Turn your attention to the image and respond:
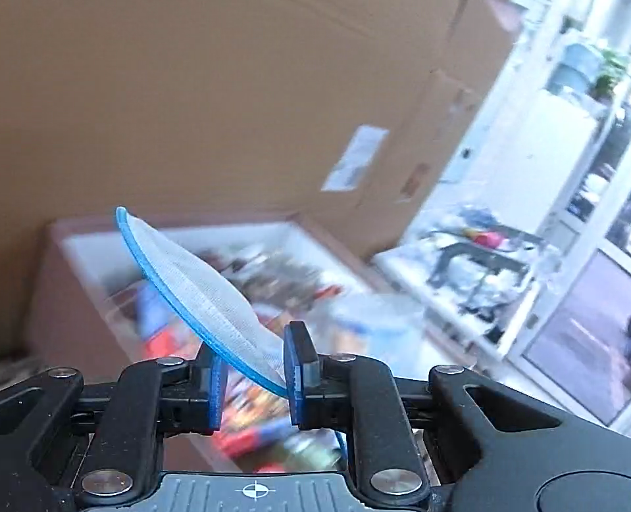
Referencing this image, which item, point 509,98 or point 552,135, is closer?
point 509,98

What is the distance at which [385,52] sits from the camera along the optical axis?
48.0cm

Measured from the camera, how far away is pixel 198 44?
306 millimetres

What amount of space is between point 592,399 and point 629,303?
56.4 cm

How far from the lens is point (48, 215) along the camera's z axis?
30.4 centimetres

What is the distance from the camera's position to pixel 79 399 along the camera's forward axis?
8.7cm

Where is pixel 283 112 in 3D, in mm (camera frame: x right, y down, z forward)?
(-27, -127, 423)

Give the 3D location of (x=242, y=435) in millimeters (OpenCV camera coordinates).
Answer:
(-46, 121, 312)

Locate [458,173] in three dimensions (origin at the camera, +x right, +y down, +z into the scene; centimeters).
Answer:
(33.2, -18.4, 109.2)

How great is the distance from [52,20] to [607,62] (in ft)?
5.857

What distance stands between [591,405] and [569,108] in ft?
6.234

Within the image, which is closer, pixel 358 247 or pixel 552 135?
pixel 358 247

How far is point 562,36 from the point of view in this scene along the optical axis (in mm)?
1186

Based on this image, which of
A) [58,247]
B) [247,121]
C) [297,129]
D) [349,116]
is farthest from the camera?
[349,116]

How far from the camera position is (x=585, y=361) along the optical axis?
7.842 ft

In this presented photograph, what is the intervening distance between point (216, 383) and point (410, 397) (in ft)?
0.140

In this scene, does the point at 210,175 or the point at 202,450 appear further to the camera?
the point at 210,175

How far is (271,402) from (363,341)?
10.5cm

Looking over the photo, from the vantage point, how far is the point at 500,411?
87 mm

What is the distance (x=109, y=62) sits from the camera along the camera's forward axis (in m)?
0.265

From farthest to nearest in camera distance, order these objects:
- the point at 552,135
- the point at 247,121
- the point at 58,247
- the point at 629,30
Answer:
the point at 629,30
the point at 552,135
the point at 247,121
the point at 58,247

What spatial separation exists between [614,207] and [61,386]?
2536 millimetres

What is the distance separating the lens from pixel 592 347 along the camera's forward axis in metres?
2.364
